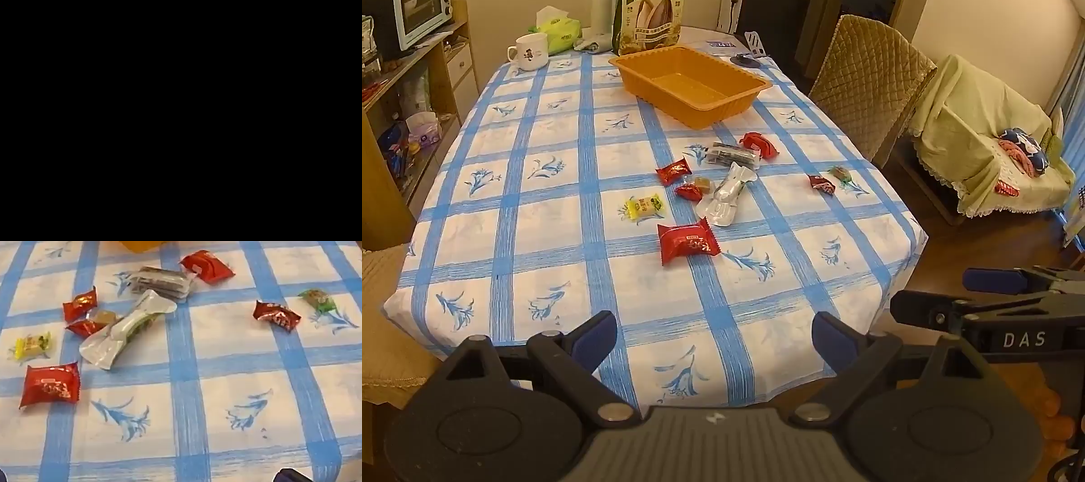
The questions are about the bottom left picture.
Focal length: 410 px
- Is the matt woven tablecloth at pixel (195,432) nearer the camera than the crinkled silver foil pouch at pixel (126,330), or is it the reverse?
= matt woven tablecloth
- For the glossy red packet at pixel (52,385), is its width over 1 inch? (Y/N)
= Y
